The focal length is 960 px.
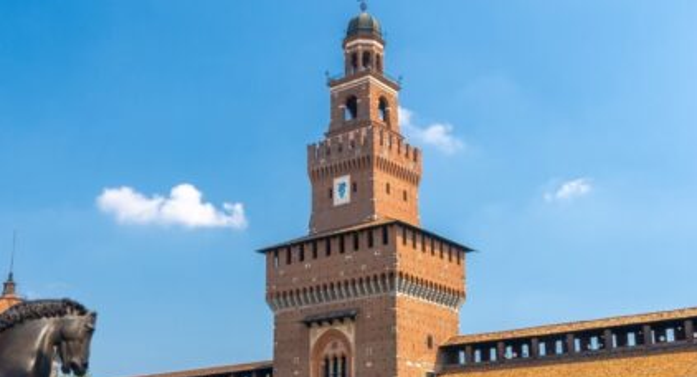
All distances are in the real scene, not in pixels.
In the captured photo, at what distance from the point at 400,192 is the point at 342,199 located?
4633 mm

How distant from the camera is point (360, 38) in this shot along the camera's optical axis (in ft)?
252

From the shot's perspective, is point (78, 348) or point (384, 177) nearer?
point (78, 348)

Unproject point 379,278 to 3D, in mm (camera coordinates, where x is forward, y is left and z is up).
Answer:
(65162, -2091, -6144)

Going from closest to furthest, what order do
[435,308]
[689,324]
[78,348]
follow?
[78,348] → [689,324] → [435,308]

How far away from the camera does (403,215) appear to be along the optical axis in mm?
74177

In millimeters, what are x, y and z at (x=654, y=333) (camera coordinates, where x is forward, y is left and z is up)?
(58284, -18927, -8920)

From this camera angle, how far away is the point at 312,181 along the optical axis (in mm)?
76223

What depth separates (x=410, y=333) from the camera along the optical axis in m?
64.9

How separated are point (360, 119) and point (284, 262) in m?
12.7

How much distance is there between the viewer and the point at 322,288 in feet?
224

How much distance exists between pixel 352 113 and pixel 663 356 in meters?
32.1

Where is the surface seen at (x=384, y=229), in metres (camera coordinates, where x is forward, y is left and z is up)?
(65.83, -2.45, -2.79)

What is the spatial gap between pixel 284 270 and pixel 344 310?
667 cm

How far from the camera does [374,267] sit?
65.5 metres

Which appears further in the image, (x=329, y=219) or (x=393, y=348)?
(x=329, y=219)

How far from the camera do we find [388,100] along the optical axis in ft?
253

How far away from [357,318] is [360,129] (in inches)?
620

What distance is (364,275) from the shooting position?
65.8m

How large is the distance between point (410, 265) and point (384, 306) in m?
3.56

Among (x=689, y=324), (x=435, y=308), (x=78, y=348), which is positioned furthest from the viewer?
(x=435, y=308)

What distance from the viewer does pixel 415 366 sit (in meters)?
64.7

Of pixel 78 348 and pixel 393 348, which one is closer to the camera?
pixel 78 348
